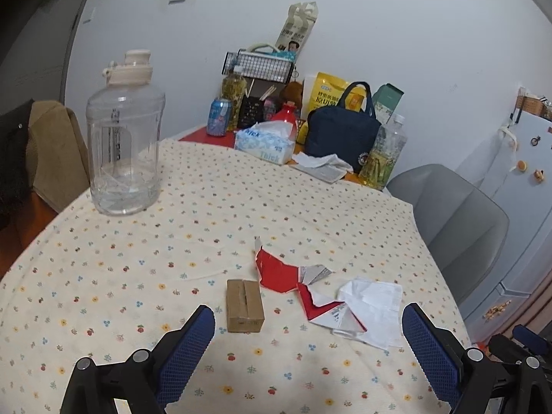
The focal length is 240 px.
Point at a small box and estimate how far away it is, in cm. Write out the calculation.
Location: (244, 306)
Edges: (225, 306), (262, 305)
Span in pixels = sqrt((262 - 225)^2 + (306 - 305)^2) = 37 px
Physical span: about 3.3 cm
Distance from the camera = focal length * physical span / span in pixels = 240 * 3.3 / 37 = 21.4 cm
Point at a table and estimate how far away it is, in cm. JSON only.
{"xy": [115, 263], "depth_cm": 20.3}
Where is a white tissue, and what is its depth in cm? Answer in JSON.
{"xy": [374, 306], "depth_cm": 27.7}
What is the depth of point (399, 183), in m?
0.79
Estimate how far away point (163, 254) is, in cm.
24.2
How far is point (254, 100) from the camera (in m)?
0.73
